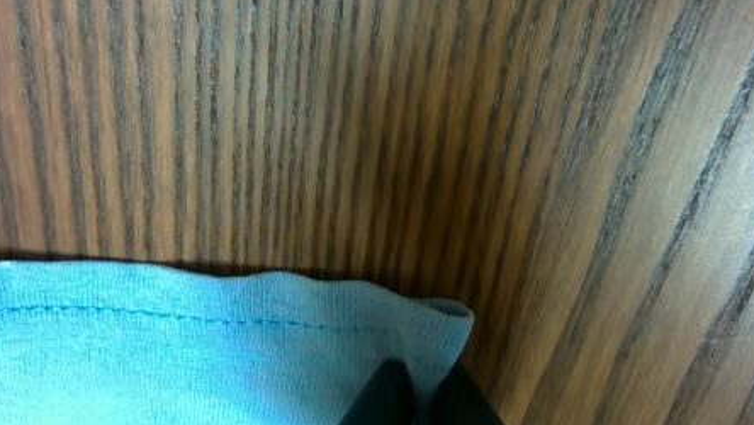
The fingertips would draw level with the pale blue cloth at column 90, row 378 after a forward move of 0.7 cm.
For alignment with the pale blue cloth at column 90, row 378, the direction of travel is left.
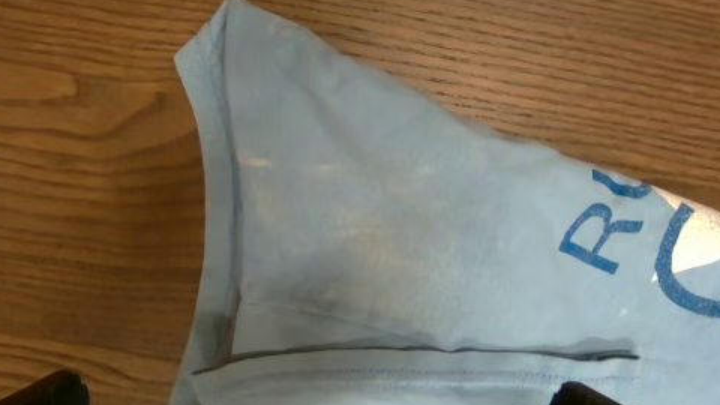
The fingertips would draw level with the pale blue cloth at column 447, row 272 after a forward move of 11.4 cm.
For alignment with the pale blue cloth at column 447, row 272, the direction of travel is right.
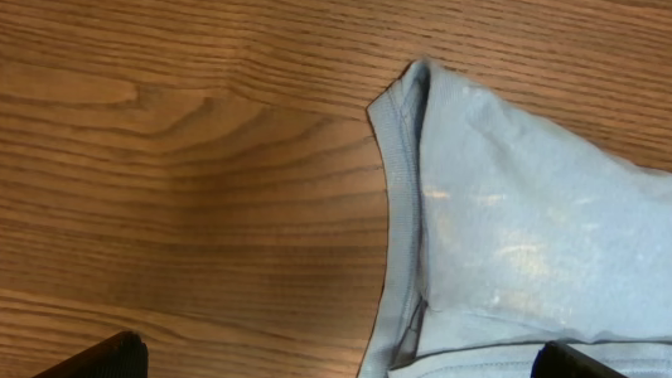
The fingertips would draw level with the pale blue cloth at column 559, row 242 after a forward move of 11.6 cm.
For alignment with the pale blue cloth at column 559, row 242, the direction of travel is right.
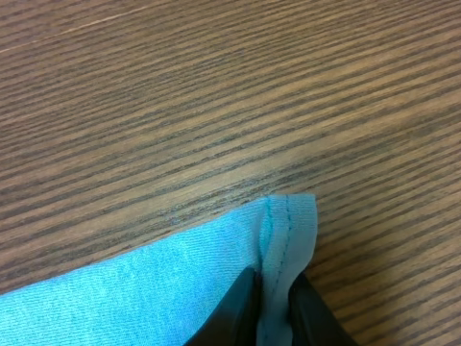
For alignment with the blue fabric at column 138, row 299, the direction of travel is left.
